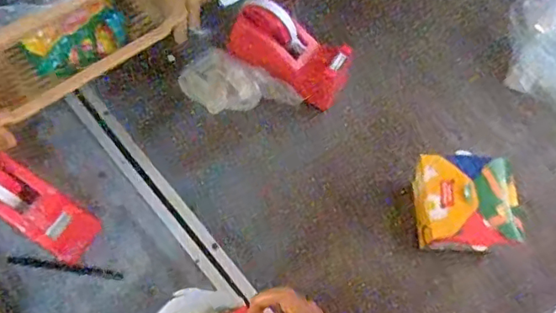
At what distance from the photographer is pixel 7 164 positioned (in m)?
0.57

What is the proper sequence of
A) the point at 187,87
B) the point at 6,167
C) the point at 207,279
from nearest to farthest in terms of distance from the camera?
the point at 6,167 → the point at 207,279 → the point at 187,87

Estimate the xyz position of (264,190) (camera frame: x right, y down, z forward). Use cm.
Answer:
(-1.7, 4.2, 66.6)

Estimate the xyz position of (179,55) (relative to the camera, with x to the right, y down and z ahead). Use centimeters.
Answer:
(-13.5, -13.7, 72.2)

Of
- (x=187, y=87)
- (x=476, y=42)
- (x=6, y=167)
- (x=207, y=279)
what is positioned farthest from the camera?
(x=476, y=42)

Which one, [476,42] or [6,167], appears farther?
[476,42]

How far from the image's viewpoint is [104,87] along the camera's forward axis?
0.70 meters

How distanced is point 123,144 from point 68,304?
0.660ft

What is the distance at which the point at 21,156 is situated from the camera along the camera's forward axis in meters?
0.63

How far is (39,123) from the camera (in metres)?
0.66

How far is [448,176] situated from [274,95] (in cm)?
23.2

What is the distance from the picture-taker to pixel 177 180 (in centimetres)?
66.5

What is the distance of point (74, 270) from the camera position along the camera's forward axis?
1.999 feet

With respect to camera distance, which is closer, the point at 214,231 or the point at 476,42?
the point at 214,231

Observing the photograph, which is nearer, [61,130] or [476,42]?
[61,130]

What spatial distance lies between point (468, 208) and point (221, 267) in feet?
0.94

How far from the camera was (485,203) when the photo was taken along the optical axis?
2.023 ft

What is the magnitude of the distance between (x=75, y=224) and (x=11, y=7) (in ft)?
0.82

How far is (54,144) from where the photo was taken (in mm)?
654

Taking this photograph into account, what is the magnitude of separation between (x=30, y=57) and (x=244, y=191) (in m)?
0.32

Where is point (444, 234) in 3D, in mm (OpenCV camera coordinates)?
(179, 84, 600)

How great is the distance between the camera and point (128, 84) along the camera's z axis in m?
0.71

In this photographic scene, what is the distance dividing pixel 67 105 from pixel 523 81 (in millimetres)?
614
